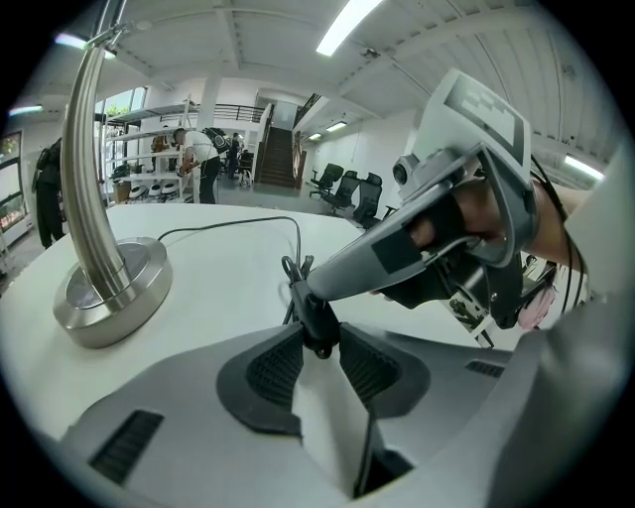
Q1. Please report the distance between the lens and the spot at (345,382). Measure in meters. Digits only.
A1. 0.108

Q2. Does the spot at (360,205) fall at a range of less than 5.2 m from the camera? Reply YES or NO.
A2. YES

Q3. does the spot at (192,310) sit closer to the lens than the spot at (395,183) does
Reply YES or NO.
A3. YES

Q4. Camera-to-spot at (333,152) range in meters? Digits only.
A4. 4.738

Q5. Find the distance between the spot at (282,313) and the camera. Measure in meters. Digits only.
A5. 0.156

